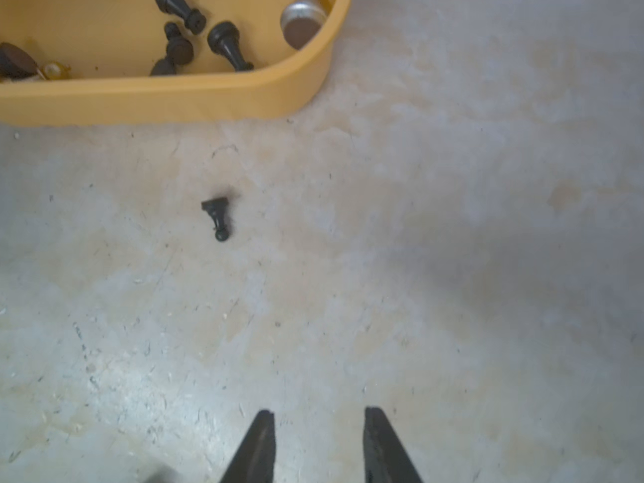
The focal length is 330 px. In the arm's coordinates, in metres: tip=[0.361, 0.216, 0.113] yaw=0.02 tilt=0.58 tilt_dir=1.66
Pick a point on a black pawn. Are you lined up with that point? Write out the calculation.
Black pawn: at (216, 218)
Where the gripper would land: (331, 334)
Error right in the image ≈ -0.066 m
Error up in the image ≈ 0.062 m
Image right, in the arm's axes = (cos(yaw), sin(yaw)) = (cos(0.02), sin(0.02)) = (1.000, 0.020)
Image up, in the arm's axes = (-sin(yaw), cos(yaw)) = (-0.020, 1.000)
Move = error right × image right + error up × image up = -0.066 × (1.000, 0.020) + 0.062 × (-0.020, 1.000) = (-0.067, 0.061) m
New position = tip + move = (0.361, 0.216) + (-0.067, 0.061) = (0.294, 0.277) m
Distance to move = √((-0.067)² + 0.061²) = 0.091 m
Lined up (within 0.02 m)? 0.091 ≥ 0.02, so no
